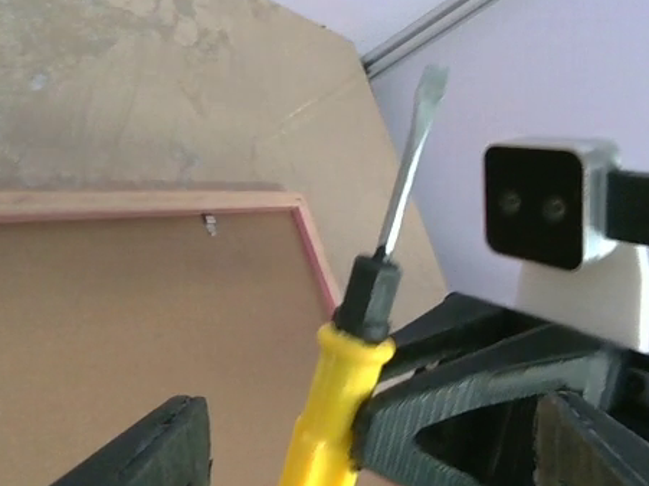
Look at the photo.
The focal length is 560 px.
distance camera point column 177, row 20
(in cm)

50.1 centimetres

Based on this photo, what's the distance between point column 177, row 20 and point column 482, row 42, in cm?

43.5 centimetres

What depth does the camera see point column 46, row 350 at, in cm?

29.6 centimetres

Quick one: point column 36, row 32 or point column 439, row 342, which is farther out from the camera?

point column 36, row 32

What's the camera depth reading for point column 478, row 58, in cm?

75.6 centimetres

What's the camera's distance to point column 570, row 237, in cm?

17.9 centimetres

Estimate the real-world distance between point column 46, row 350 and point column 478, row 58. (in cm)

65.8 centimetres

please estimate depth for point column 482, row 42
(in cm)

75.1 centimetres

